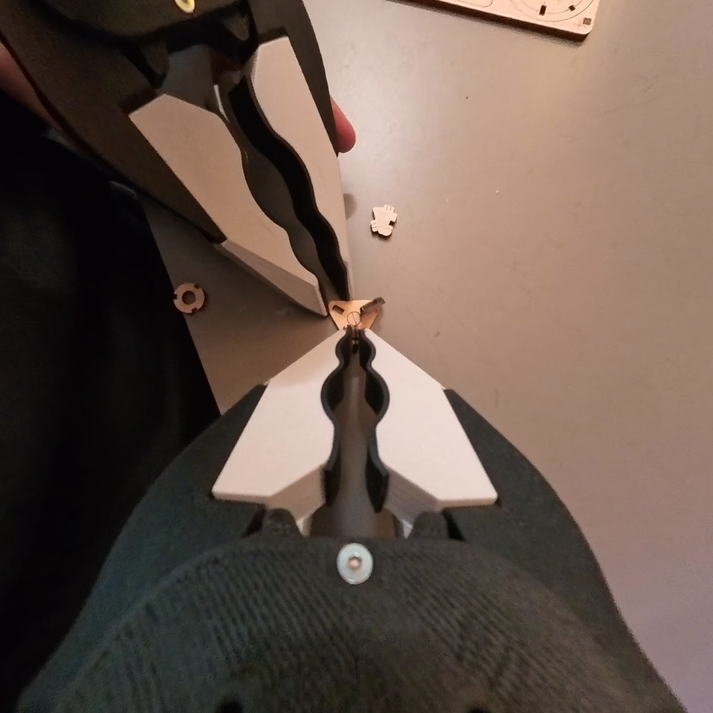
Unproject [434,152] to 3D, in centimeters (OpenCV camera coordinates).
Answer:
(4.5, -11.6, 17.0)

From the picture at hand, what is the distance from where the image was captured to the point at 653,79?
169 millimetres

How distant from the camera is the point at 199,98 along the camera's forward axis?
4.67 inches

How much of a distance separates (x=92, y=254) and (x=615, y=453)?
0.959 ft

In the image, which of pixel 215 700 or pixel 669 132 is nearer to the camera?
pixel 215 700

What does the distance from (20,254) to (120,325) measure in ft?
0.149

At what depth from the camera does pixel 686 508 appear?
156 millimetres

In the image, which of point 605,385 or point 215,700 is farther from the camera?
point 605,385

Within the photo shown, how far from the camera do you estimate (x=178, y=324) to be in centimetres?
17.1

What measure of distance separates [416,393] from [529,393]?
0.336ft

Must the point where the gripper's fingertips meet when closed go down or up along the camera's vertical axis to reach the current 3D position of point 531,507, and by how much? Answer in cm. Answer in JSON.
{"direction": "down", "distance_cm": 4.6}

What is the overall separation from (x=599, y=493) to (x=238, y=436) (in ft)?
0.605

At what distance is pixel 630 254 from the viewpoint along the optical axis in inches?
6.46

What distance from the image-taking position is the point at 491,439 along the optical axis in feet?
0.253

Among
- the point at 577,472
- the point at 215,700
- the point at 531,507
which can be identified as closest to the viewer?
the point at 215,700

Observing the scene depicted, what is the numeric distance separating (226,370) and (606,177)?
23.8cm

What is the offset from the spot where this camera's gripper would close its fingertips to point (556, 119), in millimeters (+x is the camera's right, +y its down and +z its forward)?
(113, -120, 17)

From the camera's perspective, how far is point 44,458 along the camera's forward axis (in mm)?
126

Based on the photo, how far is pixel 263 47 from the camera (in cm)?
10.3

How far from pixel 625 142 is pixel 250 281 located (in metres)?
0.225

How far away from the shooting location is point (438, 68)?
173mm

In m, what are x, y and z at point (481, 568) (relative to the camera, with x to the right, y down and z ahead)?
(0.021, 0.035, 0.049)

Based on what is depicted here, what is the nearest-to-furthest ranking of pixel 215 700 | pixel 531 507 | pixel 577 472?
pixel 215 700
pixel 531 507
pixel 577 472

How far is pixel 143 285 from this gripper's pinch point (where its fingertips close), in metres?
0.123

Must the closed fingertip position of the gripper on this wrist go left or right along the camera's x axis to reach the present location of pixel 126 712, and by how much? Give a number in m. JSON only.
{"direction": "left", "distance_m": 0.028}

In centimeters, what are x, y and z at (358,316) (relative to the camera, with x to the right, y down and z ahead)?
(0.1, -2.2, 16.4)

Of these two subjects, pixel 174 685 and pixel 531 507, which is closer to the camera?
pixel 174 685
